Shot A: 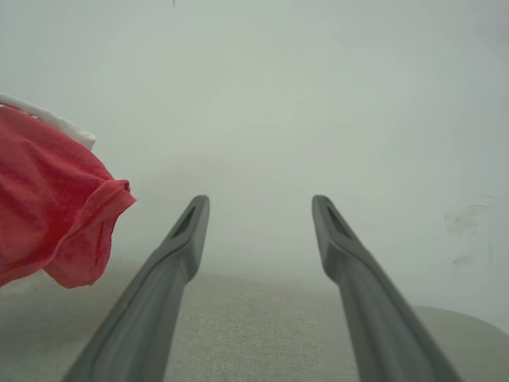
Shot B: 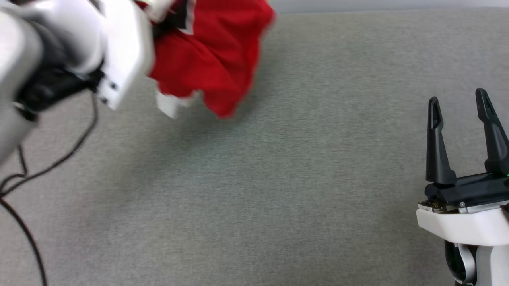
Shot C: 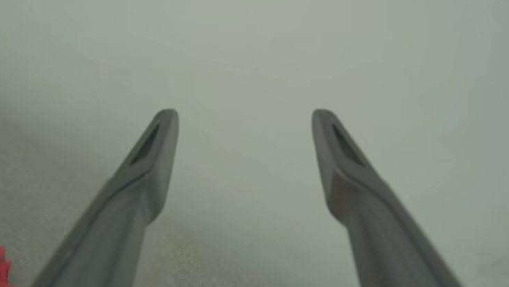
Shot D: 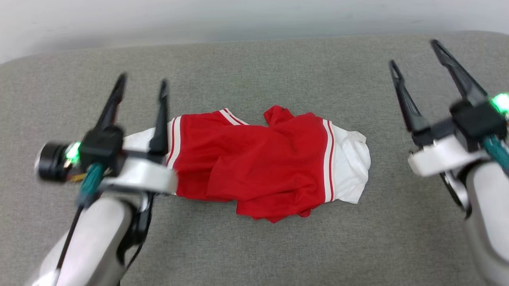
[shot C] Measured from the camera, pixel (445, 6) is 0.45 m away.
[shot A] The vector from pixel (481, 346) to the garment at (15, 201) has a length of 0.58 m.
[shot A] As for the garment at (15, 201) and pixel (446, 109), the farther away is pixel (446, 109).
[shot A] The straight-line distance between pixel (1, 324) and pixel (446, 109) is 0.79 m.
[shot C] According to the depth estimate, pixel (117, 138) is 0.59 m from the camera.
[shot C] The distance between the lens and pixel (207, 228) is 0.61 m.
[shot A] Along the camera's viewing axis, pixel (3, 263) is 0.22 m out.
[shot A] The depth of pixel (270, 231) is 0.60 m.
